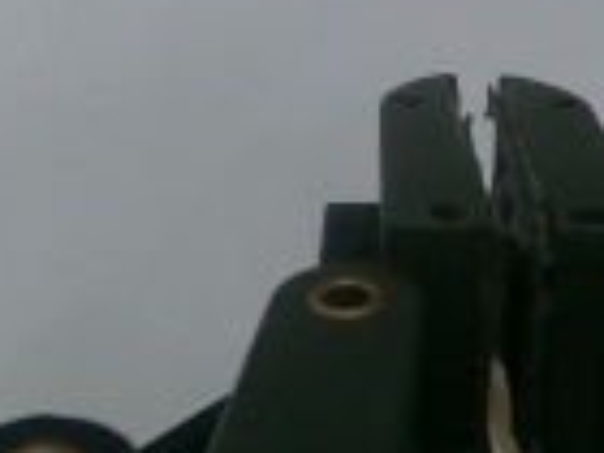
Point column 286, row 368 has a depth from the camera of 7.0 centimetres.
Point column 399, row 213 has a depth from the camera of 8.5 centimetres.
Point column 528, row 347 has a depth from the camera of 8.8 centimetres.
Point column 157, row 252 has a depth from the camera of 18.2 centimetres.
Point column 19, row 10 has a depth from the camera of 21.5 centimetres.
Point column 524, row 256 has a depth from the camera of 9.0 centimetres.
